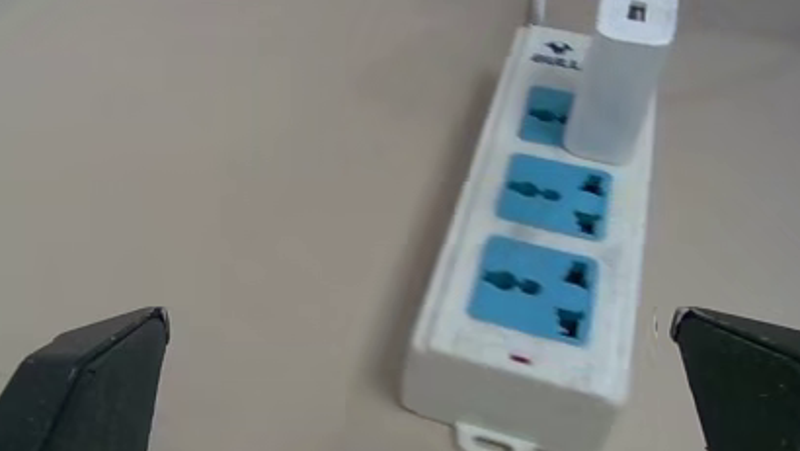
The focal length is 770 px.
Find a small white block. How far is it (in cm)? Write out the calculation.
Position in the image: (629, 73)
Edge pixels: (585, 61), (659, 80)
Apparent size = sqrt((659 - 585)^2 + (80 - 61)^2) = 76 px
Physical size ≈ 2.2 cm
Distance = focal length * physical size / apparent size = 770 * 2.2 / 76 = 22.3 cm
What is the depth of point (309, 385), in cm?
23.2
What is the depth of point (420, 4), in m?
0.380
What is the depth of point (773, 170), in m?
0.304
